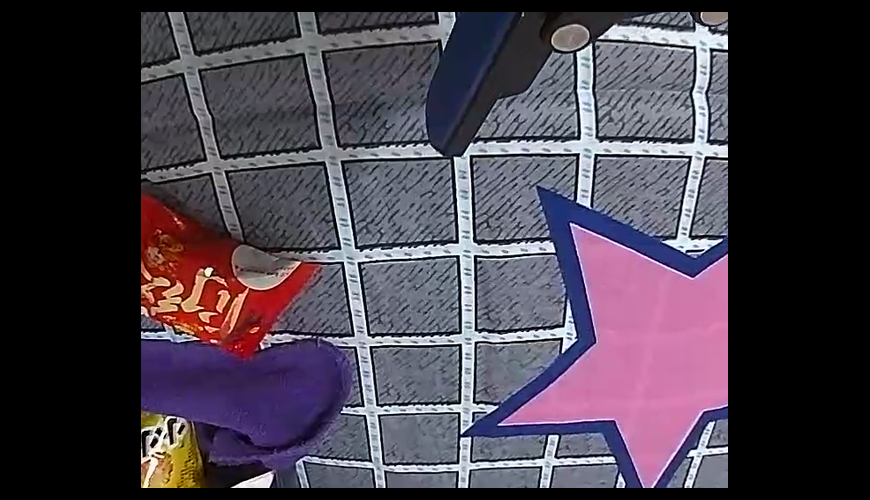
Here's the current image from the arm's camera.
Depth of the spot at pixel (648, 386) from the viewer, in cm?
22.8 centimetres
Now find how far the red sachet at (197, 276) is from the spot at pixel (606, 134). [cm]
14.8 centimetres
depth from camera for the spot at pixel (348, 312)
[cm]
20.8 centimetres
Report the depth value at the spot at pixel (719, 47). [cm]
15.5 centimetres
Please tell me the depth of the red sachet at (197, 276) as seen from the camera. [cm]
17.5 centimetres
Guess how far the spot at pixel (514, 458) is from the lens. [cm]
24.9 centimetres
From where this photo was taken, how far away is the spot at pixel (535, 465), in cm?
25.1 centimetres
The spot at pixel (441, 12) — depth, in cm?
15.4 centimetres
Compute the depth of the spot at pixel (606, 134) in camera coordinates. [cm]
17.3 centimetres
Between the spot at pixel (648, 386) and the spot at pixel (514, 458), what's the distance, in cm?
7.4 centimetres
